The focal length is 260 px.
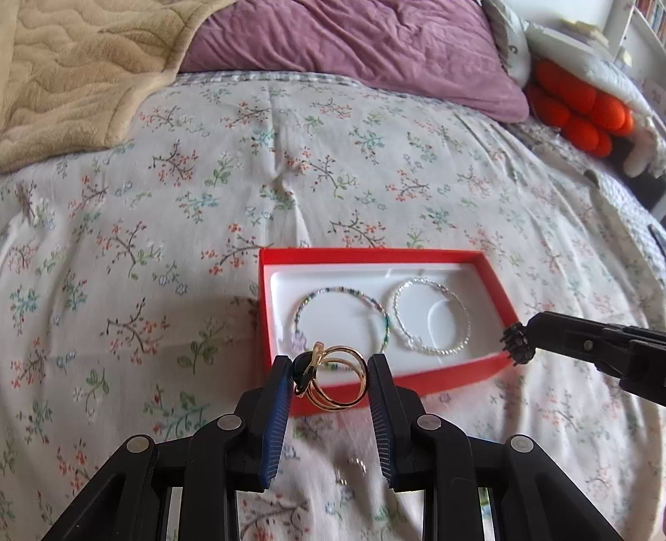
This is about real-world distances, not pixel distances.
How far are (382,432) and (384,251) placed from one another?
14.6 cm

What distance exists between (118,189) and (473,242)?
406 millimetres

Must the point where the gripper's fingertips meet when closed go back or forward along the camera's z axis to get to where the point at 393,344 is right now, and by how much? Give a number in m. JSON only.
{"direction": "forward", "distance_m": 0.059}

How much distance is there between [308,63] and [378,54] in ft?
0.47

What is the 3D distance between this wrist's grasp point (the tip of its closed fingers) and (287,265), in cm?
8.8

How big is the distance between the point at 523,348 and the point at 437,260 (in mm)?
106

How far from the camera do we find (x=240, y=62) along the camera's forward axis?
0.44 meters

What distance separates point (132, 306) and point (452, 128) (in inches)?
18.97

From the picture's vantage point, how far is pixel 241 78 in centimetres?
39.3

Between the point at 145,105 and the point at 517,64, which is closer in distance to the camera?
the point at 145,105

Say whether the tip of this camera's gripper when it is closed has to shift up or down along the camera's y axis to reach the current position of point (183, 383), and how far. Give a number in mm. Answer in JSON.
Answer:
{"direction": "down", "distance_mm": 32}

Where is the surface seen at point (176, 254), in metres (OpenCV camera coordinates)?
(-0.131, -0.022, 0.232)

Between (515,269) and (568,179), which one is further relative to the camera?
(568,179)

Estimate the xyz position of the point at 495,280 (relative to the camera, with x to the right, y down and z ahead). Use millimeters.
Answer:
(130, 0, 220)

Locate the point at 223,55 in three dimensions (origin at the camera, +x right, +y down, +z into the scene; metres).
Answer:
(-0.201, -0.408, 0.420)

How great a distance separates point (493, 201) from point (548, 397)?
265mm

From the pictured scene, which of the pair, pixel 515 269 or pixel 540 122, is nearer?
pixel 515 269

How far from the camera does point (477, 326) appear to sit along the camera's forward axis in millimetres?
212

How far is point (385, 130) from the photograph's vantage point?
365 millimetres

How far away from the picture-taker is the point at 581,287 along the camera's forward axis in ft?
1.03

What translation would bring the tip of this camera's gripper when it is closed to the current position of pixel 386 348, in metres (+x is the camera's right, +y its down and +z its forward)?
(0.034, 0.009, 0.057)

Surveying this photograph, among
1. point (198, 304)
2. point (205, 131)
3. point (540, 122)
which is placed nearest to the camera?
point (198, 304)

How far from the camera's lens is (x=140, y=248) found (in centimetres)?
22.7

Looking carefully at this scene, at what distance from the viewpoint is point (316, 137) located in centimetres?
33.3

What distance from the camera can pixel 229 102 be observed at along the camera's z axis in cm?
33.1

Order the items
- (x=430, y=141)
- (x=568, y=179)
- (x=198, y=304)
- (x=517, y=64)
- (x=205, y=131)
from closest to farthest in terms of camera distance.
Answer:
1. (x=198, y=304)
2. (x=205, y=131)
3. (x=430, y=141)
4. (x=568, y=179)
5. (x=517, y=64)

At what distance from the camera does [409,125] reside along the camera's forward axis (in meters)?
0.39
